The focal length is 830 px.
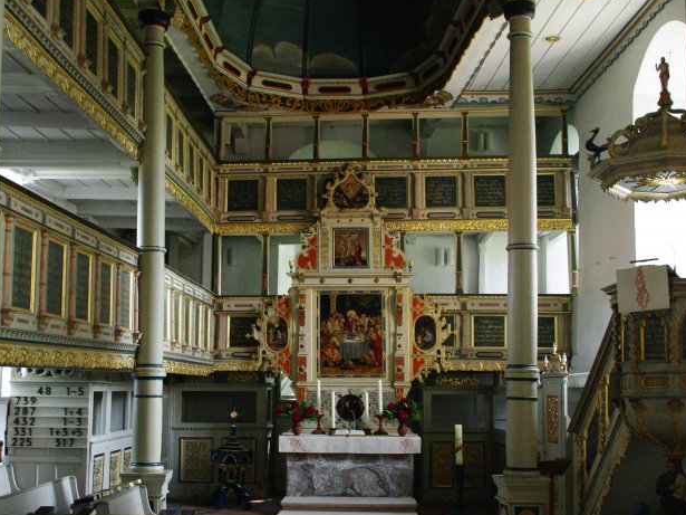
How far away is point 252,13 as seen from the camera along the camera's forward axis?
16445 mm

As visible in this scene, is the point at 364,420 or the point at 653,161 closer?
the point at 653,161

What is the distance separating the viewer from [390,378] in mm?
15987

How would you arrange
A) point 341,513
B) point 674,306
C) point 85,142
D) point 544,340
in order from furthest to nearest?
point 544,340 > point 341,513 > point 85,142 > point 674,306

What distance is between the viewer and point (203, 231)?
58.7 ft

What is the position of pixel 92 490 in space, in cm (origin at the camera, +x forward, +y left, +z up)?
(1311, 403, -375)

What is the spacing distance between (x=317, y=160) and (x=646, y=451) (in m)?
9.53

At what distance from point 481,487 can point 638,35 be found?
9372mm

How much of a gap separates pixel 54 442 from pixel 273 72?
875cm

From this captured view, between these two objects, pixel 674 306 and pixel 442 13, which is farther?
pixel 442 13

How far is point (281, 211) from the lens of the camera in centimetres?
1779

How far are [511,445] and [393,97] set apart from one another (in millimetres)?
9131

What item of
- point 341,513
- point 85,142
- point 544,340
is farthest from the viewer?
point 544,340

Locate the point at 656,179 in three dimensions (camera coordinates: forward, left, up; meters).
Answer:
(10.66, -3.97, 0.99)

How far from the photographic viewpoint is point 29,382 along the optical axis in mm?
12814

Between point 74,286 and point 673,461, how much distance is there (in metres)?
6.88

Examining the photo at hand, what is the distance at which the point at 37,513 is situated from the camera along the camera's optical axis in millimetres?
7696

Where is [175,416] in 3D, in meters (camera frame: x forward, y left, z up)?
(17.83, 3.64, -3.44)

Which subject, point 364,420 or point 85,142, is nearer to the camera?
point 85,142

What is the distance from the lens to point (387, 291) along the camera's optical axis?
16.3 m

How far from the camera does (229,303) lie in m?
17.0

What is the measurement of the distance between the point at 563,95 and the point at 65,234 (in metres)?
12.4

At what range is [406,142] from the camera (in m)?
19.5
